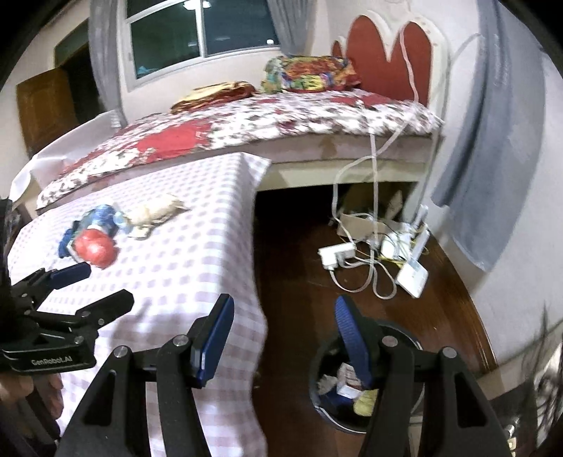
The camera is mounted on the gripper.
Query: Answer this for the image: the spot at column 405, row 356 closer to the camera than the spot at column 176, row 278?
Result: yes
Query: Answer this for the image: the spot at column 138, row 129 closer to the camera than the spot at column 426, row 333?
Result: no
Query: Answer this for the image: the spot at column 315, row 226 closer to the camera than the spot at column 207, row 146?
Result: no
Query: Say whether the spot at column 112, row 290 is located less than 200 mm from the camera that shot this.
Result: no
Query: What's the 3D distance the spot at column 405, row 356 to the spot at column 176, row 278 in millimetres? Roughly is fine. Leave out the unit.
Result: 279
